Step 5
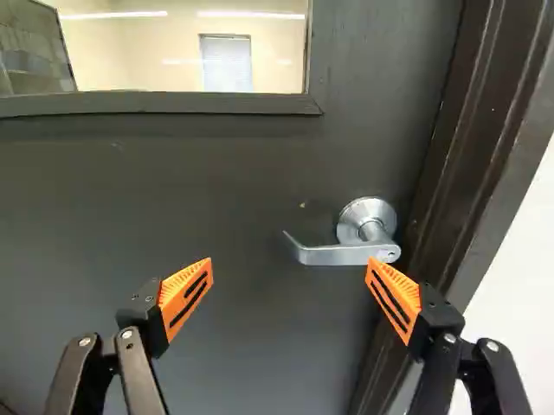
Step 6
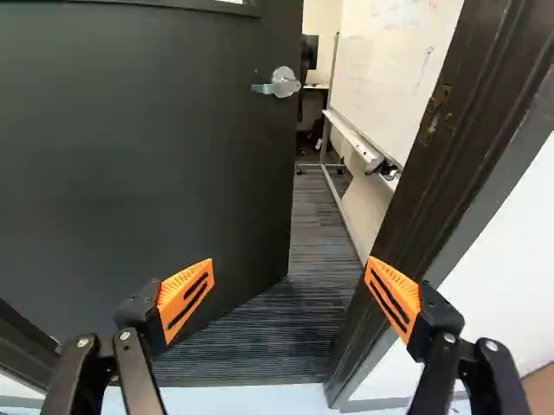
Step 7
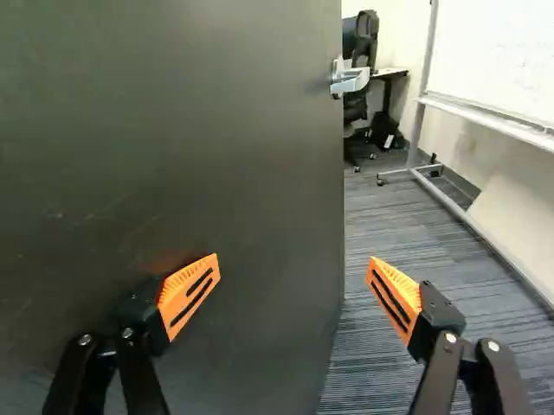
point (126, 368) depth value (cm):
9
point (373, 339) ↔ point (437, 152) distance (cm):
176
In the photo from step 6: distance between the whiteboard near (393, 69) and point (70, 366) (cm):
124
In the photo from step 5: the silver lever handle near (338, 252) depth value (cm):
24
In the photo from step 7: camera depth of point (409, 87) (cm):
215
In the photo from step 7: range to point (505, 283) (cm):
99
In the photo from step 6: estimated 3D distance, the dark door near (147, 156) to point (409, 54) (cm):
100
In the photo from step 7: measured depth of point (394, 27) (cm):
224
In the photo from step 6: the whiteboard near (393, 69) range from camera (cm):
90
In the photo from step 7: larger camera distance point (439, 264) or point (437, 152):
point (437, 152)
